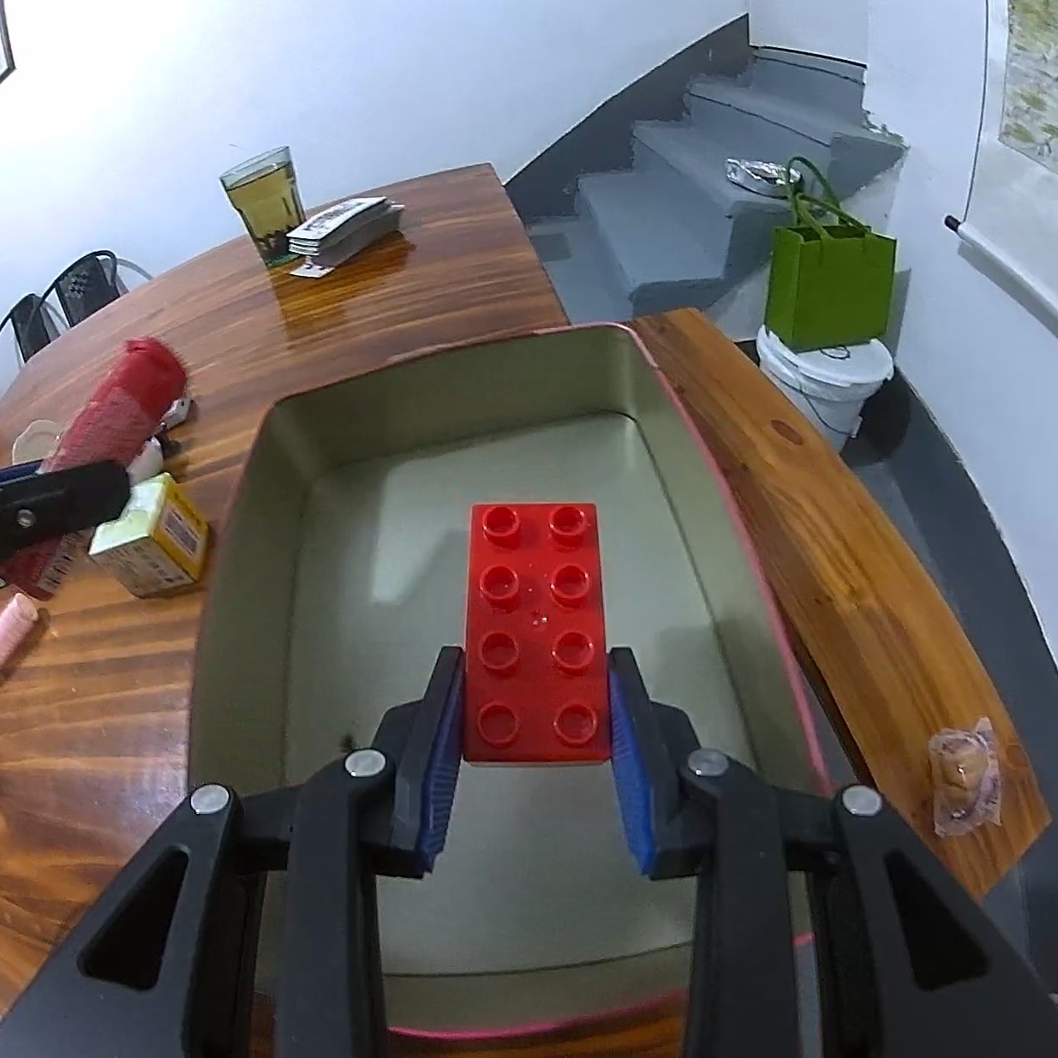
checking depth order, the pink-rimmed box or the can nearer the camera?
The can

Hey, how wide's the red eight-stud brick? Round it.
3cm

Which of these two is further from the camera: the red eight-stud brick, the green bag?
The green bag

